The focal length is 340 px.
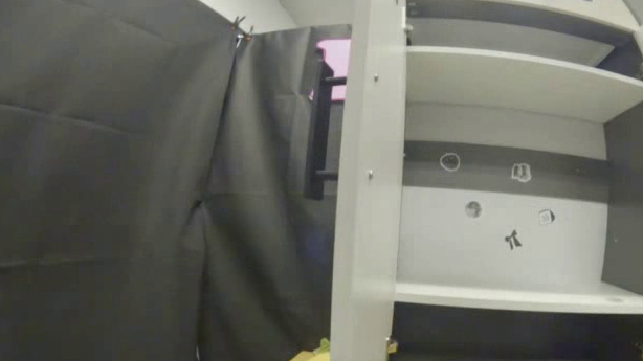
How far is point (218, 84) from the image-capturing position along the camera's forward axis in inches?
46.63

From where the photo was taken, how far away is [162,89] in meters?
0.931

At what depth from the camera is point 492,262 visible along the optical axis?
2.040ft

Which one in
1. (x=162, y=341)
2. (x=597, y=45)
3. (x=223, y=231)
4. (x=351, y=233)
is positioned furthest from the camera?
(x=223, y=231)

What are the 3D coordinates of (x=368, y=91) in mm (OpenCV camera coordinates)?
(35, -84, 265)

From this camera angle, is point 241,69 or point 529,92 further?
point 241,69

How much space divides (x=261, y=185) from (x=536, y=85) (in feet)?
2.768

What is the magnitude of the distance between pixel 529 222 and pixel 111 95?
3.599 feet

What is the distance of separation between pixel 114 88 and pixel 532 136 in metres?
1.057

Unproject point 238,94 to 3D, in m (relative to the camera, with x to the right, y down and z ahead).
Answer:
(-0.314, -0.378, 1.207)

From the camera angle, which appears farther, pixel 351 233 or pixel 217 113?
pixel 217 113

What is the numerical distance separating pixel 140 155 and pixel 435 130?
76.3 centimetres

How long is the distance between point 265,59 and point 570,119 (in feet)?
3.471

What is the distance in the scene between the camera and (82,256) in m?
0.650

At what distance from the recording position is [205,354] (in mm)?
989

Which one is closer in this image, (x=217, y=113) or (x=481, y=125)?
(x=481, y=125)

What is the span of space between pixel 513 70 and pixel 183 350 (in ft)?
3.861

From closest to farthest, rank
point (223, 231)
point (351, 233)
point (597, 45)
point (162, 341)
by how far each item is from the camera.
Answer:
point (351, 233)
point (597, 45)
point (162, 341)
point (223, 231)

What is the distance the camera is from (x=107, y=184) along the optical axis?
0.742 metres

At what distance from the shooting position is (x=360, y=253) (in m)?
0.249

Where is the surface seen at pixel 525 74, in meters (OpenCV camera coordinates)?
(0.360, -0.249, 0.516)

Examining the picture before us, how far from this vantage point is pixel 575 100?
54.1 centimetres

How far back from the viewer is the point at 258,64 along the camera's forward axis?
4.049 ft
